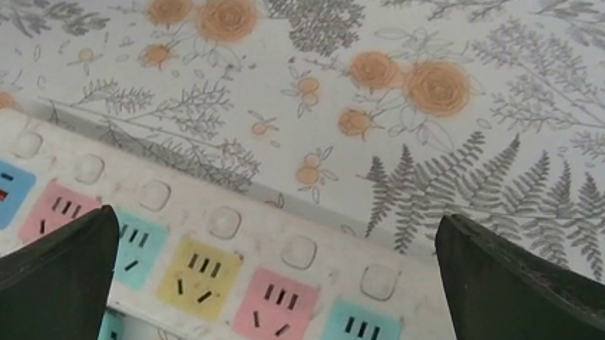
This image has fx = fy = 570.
Which side of the jaws is the white power strip on in the picture, left or right?
Right.
Say the robot moves its gripper 57 mm forward in the direction it's pointing. Would the fingertips end up past where they'd be level with the white power strip?
Yes.
